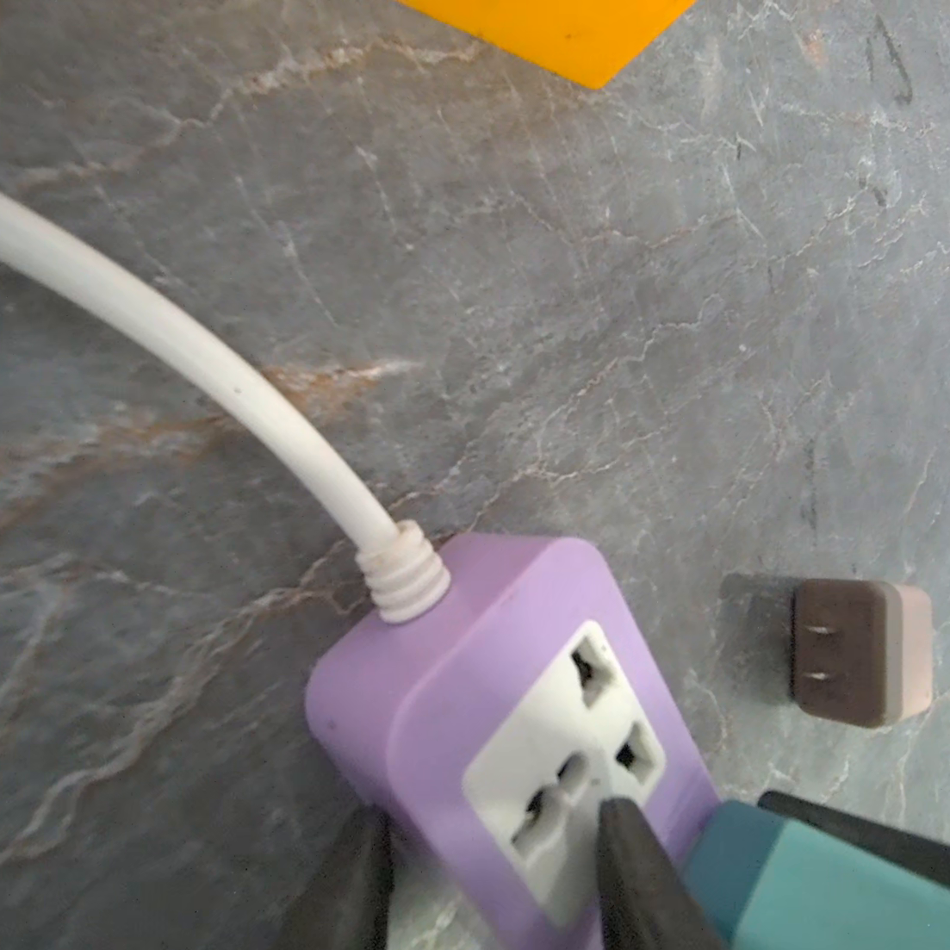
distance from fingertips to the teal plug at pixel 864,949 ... 2 in
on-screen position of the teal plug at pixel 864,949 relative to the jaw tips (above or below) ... below
